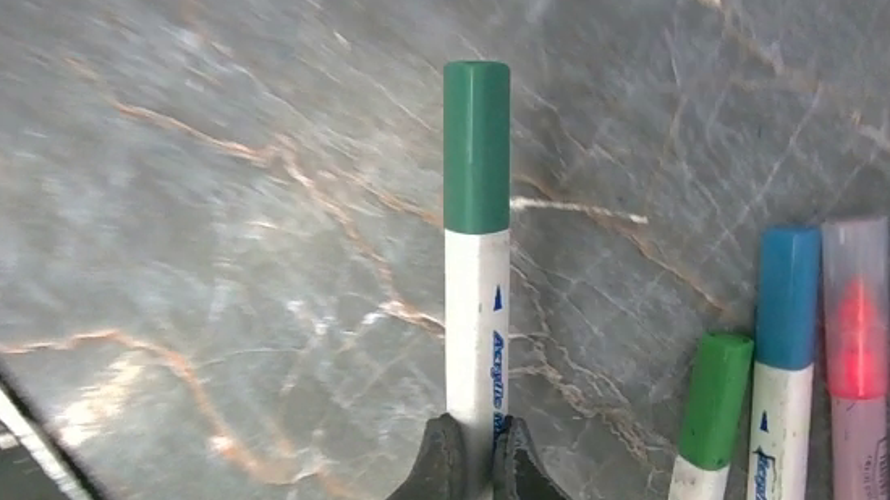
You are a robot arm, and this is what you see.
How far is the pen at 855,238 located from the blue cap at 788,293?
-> 1.7 cm
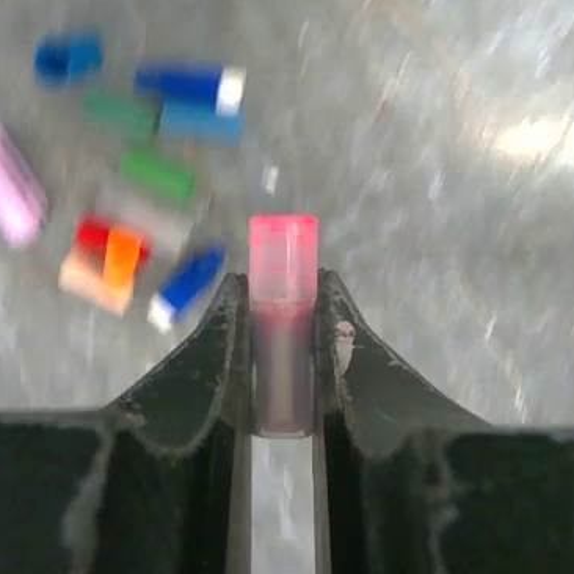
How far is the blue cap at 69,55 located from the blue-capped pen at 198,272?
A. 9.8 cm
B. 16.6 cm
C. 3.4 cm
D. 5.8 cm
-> A
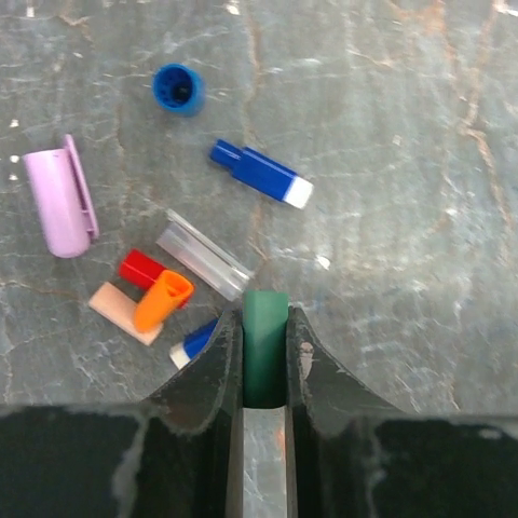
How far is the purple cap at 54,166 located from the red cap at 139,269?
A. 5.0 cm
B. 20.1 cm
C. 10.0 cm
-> A
